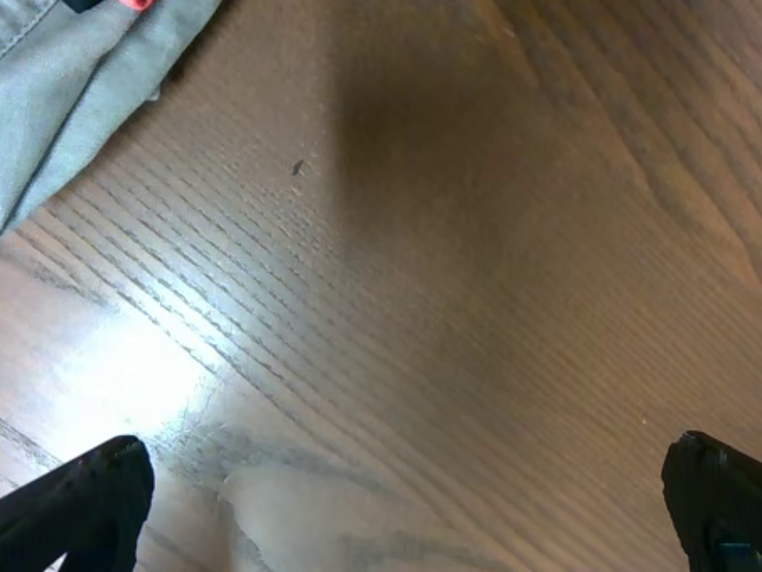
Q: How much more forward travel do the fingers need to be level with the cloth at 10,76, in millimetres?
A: 98 mm ahead.
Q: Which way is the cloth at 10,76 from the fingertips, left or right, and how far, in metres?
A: It's 0.118 m to the left.
